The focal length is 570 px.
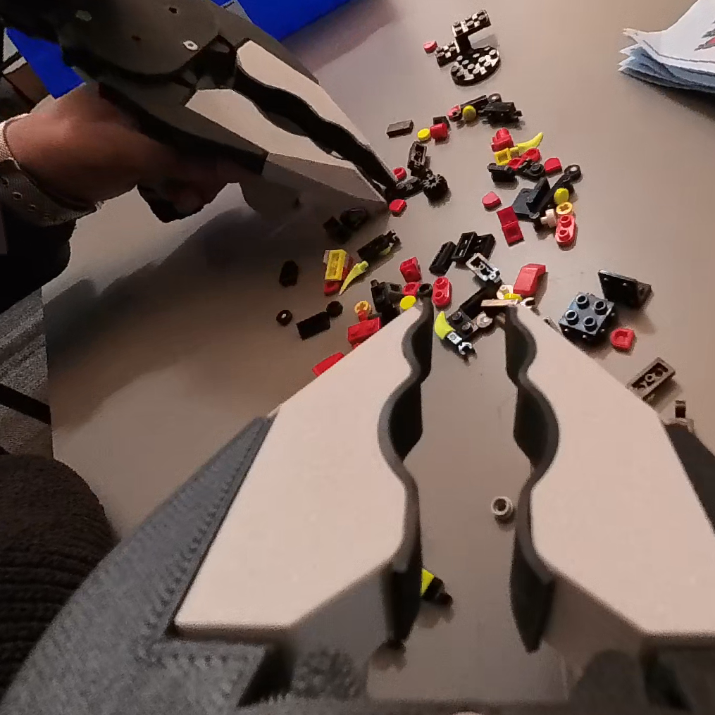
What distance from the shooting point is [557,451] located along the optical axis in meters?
0.083

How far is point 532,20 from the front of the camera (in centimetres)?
34.4

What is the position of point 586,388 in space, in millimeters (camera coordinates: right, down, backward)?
(42, 6, -95)

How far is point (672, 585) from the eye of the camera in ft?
0.201

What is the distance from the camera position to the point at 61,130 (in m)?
0.328

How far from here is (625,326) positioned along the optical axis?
200mm

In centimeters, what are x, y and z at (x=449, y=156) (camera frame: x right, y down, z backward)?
(5.5, -11.2, -31.1)

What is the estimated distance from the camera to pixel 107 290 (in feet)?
1.363

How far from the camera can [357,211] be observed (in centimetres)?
31.5

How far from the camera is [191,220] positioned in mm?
416

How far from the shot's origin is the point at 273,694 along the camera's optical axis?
65 mm

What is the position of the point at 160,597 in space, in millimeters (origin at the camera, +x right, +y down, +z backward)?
(-21, 28, -72)
